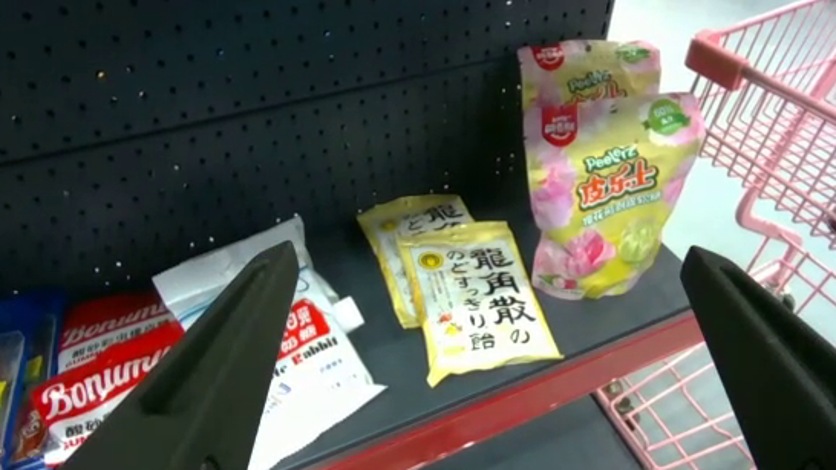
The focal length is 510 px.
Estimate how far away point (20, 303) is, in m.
0.49
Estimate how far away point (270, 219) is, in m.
0.58
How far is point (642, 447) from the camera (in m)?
0.82
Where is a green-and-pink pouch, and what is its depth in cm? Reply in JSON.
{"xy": [602, 169], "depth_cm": 46.1}
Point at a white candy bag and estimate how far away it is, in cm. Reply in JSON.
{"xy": [311, 345], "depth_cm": 45.5}
